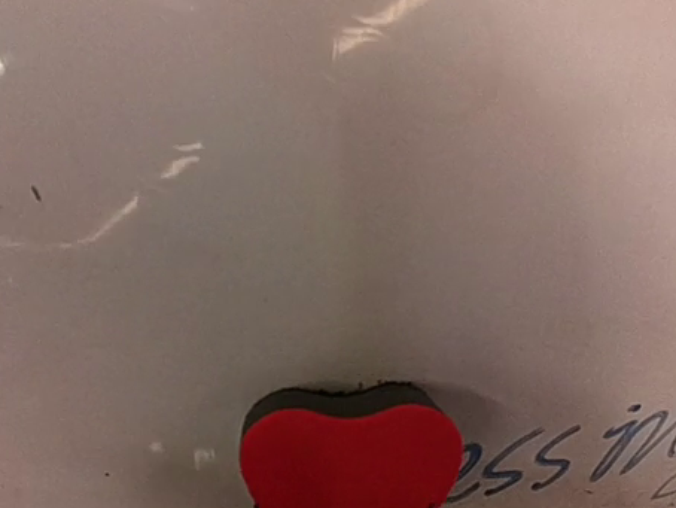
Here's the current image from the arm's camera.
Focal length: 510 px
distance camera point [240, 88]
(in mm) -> Close to 71 mm.
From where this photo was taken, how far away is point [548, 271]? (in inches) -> About 3.6 in.
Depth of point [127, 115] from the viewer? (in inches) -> 2.8 in.
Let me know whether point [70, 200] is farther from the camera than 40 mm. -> yes
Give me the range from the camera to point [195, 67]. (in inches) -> It's 2.7 in away.
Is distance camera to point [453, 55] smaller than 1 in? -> no
